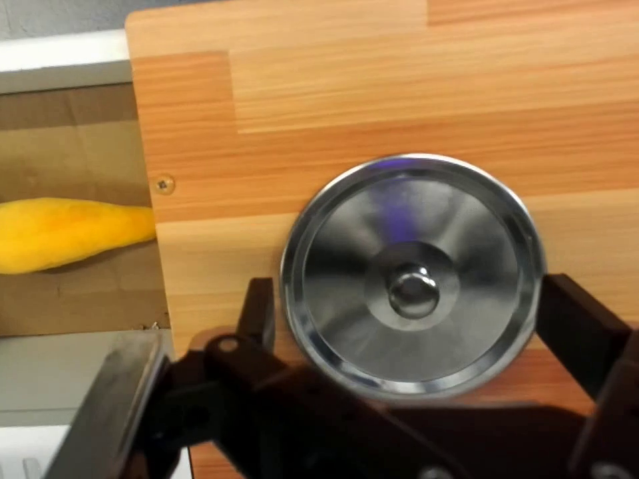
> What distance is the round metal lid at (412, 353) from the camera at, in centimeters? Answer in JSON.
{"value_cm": 19.2}
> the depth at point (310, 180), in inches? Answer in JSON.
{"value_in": 7.2}
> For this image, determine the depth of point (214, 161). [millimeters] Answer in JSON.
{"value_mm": 184}
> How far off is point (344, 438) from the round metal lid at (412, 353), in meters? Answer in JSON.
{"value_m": 0.119}
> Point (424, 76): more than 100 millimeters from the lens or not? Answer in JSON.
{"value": true}
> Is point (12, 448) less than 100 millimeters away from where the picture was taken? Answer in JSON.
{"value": false}
